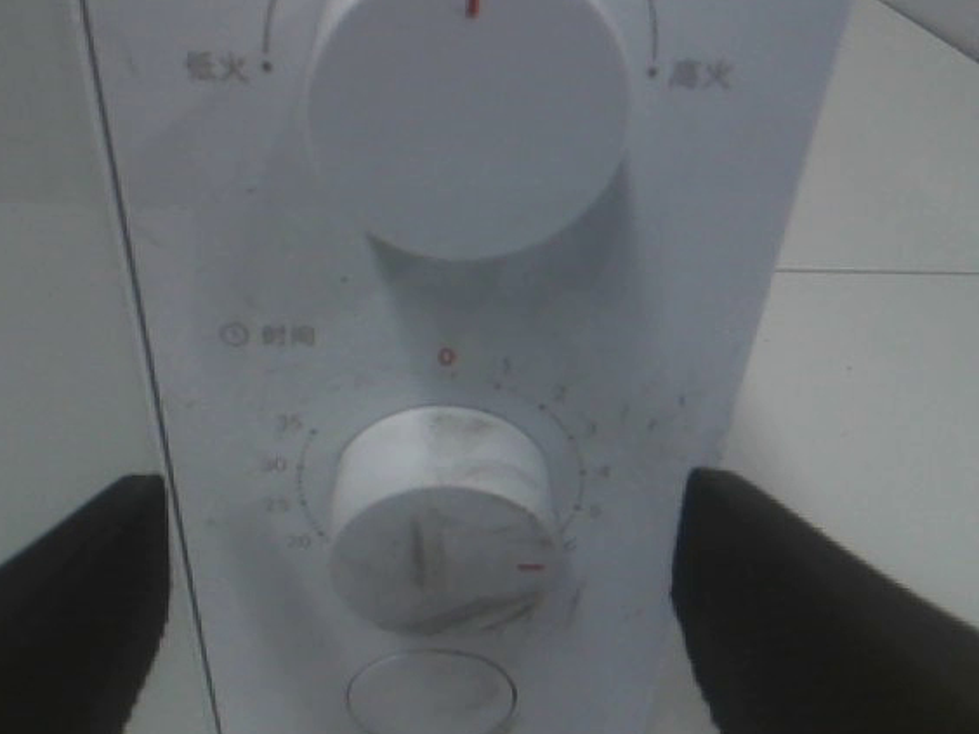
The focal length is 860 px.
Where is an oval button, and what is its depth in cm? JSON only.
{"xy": [427, 696], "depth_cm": 19.0}
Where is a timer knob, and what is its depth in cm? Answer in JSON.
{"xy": [441, 514], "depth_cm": 13.6}
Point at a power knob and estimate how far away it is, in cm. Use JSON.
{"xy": [467, 108], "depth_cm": 10.2}
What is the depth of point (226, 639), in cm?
17.7
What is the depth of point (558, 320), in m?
0.137
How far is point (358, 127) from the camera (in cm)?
10.4
